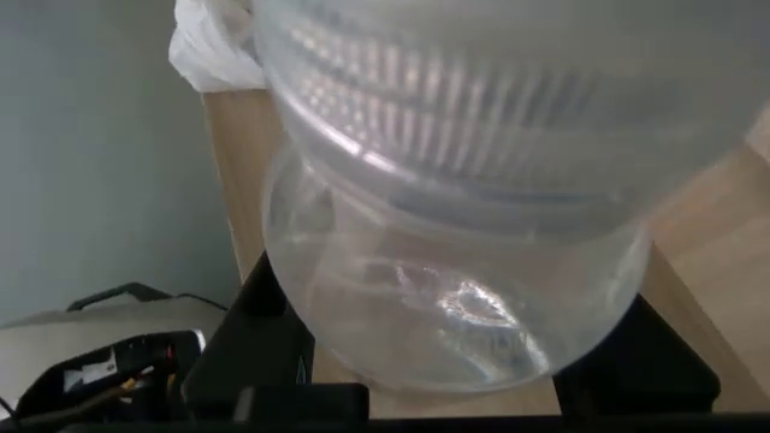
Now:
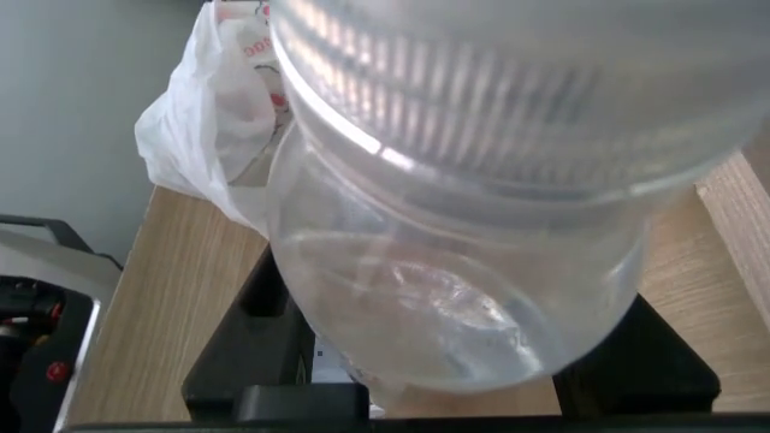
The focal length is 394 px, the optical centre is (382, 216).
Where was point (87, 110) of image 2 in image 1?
[90, 143]
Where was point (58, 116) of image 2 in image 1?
[71, 157]
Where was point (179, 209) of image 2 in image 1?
[226, 106]
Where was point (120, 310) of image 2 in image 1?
[224, 167]
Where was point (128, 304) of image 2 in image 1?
[227, 163]
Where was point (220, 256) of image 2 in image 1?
[267, 122]
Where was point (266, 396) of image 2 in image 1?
on the gripper
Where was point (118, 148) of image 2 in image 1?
[131, 162]
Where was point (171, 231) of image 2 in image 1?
[228, 119]
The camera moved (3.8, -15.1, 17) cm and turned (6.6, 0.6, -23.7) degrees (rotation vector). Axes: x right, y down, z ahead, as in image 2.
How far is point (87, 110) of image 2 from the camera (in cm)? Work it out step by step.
Same point in image 1: (90, 143)
Lens distortion: small
Without the rotation = (90, 143) rotated by (-6.6, -0.6, 23.7) degrees = (137, 79)
Parallax in x = 137 - 87 = 50 px
Pixels from centre = 137 - 382 = -245 px
Depth = (focal length * move right - pixels from centre * move ahead) / parallax = (394 * 3.8 - (-245) * 17) / 50 = (1497.2 - (-4165)) / 50 = 5662.2 / 50 = 113.2 cm
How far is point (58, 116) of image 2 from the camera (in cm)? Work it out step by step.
Same point in image 1: (71, 157)
Lens distortion: small
Without the rotation = (71, 157) rotated by (-6.6, -0.6, 23.7) degrees = (113, 83)
Parallax in x = 113 - 58 = 55 px
Pixels from centre = 113 - 382 = -269 px
Depth = (focal length * move right - pixels from centre * move ahead) / parallax = (394 * 3.8 - (-269) * 17) / 55 = (1497.2 - (-4573)) / 55 = 6070.2 / 55 = 110.4 cm
